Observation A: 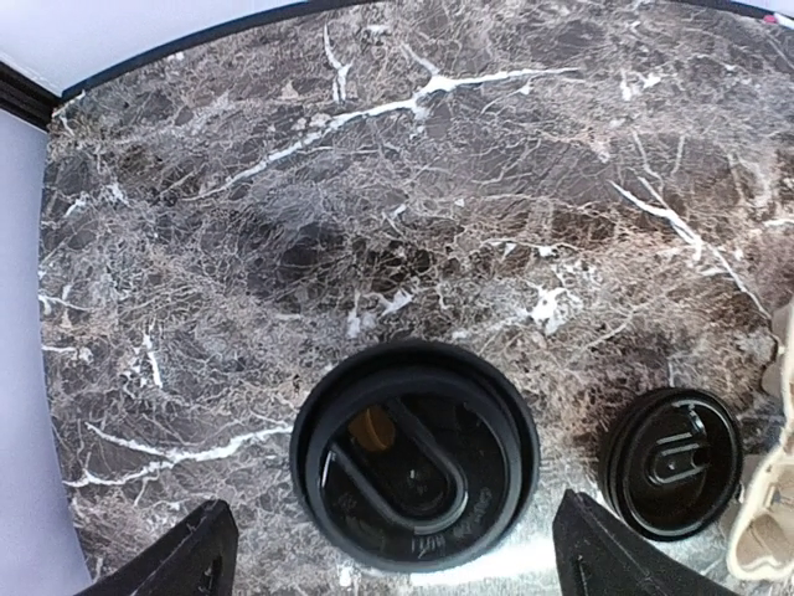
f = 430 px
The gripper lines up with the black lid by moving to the right.
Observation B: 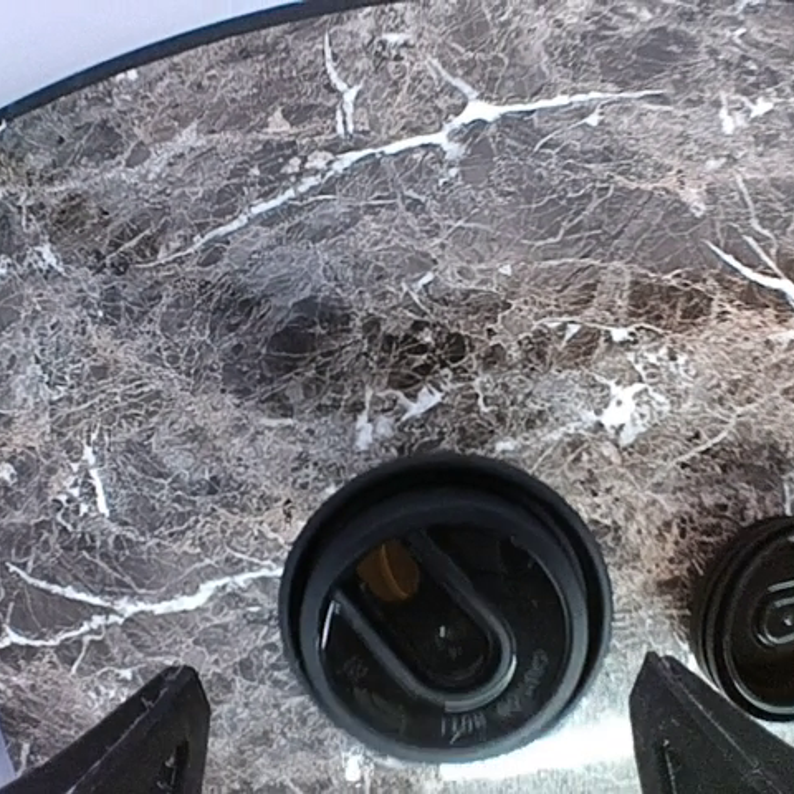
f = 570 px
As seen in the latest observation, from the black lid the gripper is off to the left.
